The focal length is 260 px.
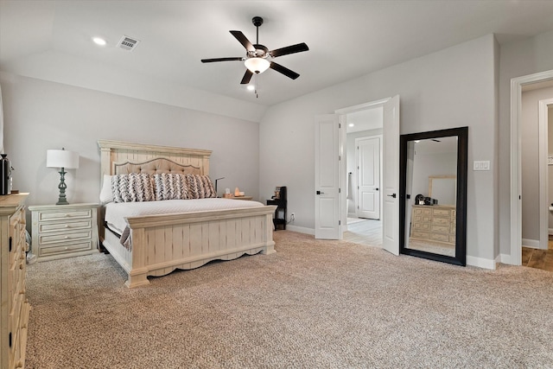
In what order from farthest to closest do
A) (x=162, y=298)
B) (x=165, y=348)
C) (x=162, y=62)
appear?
(x=162, y=62) > (x=162, y=298) > (x=165, y=348)

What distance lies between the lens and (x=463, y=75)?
3.40 m

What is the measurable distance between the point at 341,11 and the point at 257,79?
5.62 ft

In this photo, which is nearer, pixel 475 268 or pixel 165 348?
pixel 165 348

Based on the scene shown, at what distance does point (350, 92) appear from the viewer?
4.65 m

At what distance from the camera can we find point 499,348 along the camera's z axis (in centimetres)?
165

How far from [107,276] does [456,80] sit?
16.0 ft

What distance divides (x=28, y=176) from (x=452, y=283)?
5483mm

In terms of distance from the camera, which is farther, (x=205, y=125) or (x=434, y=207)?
(x=205, y=125)

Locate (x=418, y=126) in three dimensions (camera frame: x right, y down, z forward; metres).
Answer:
(2.03, -0.83, 3.77)

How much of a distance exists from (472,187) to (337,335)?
274 centimetres

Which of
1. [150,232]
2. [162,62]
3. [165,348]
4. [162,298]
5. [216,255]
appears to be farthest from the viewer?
[162,62]

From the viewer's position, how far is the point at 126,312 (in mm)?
2109

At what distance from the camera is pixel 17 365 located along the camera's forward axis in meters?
1.35

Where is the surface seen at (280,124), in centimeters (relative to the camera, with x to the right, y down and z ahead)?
(9, -133, 588)

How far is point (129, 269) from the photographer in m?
2.70

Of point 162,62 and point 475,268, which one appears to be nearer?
point 475,268

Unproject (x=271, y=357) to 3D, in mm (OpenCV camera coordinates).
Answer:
(-28, 1026, 1569)

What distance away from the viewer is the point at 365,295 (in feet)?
7.94

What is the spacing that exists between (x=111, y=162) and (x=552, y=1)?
19.1 ft

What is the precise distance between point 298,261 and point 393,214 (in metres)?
1.58

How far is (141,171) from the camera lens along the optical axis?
455 centimetres

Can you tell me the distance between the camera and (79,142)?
4070 mm
